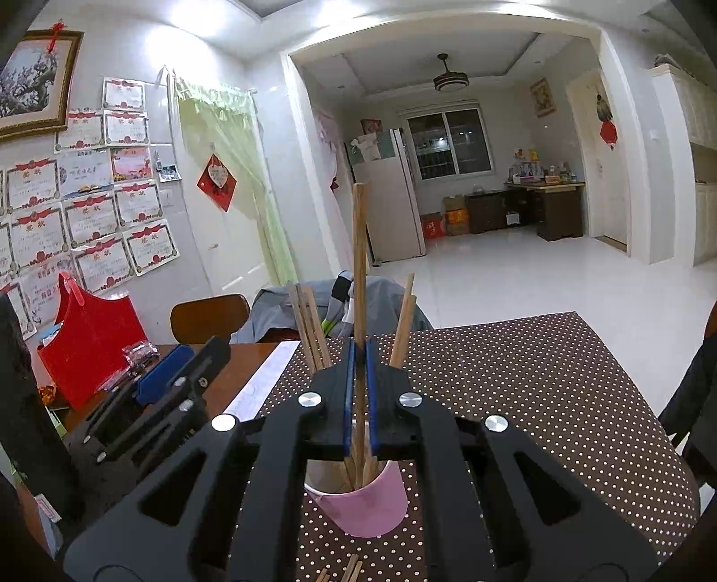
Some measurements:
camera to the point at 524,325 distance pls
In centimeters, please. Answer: Estimated at 44.3 centimeters.
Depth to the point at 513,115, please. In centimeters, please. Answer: 361.6 centimeters, roughly.
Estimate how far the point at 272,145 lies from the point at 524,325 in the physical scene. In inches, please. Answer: They're about 87.2 inches apart.
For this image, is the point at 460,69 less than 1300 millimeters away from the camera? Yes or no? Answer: no
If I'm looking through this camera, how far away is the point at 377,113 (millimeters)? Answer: 4082 millimeters.
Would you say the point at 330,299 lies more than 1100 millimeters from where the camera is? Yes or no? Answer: no
